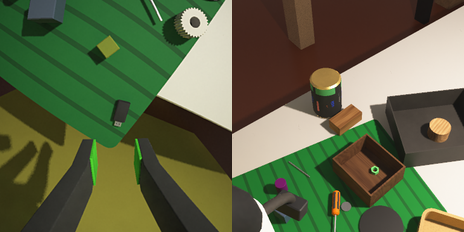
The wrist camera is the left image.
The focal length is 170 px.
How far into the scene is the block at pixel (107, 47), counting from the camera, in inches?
The depth is 6.2 inches.
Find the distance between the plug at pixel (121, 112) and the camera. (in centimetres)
I'd say 19.4 centimetres.
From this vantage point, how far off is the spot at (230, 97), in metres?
Roughly 0.193 metres from the viewpoint.
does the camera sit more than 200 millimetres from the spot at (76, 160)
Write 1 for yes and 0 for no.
0
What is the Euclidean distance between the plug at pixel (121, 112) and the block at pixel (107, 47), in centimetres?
It comes to 7.6 centimetres.
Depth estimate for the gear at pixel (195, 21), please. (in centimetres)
It's roughly 14.8 centimetres from the lens.
